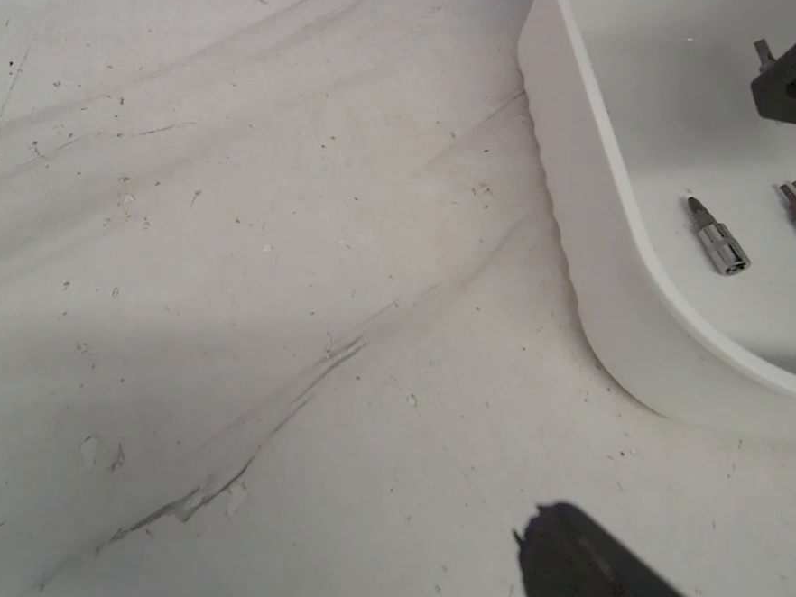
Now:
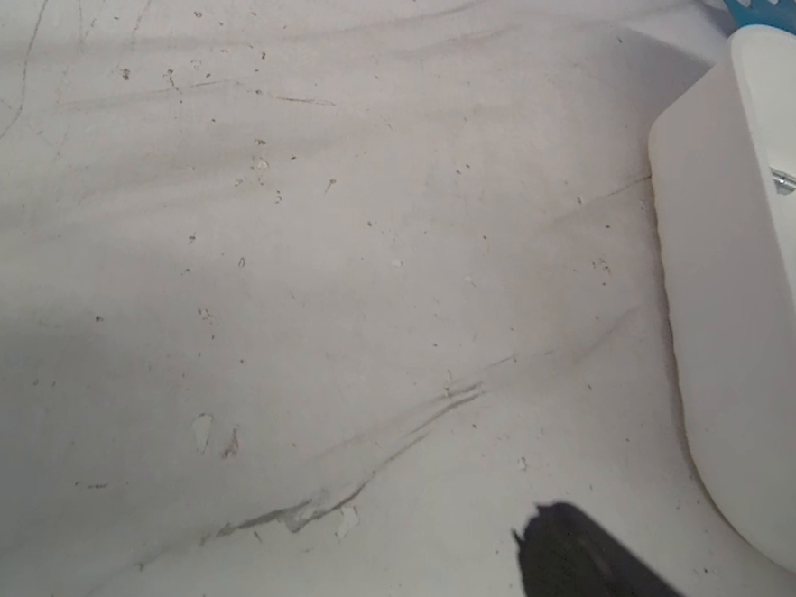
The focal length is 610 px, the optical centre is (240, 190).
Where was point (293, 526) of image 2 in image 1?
[183, 515]
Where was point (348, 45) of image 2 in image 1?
[204, 65]
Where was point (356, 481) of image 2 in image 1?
[242, 459]
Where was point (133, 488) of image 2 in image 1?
[28, 519]
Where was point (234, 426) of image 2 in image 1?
[119, 440]
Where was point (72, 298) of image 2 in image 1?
out of view
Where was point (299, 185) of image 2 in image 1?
[165, 206]
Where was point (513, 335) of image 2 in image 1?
[393, 281]
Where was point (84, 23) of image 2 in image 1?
out of view
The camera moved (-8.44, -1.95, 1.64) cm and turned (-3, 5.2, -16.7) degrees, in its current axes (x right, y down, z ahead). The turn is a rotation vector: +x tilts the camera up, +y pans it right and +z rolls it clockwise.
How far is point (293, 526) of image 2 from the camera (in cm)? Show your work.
In image 1: (183, 515)
Lens distortion: small, but non-square pixels can throw off triangulation
Depth: about 19.7 cm
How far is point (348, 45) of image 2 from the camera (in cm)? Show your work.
In image 1: (204, 65)
Lens distortion: small, but non-square pixels can throw off triangulation
Depth: about 31.7 cm
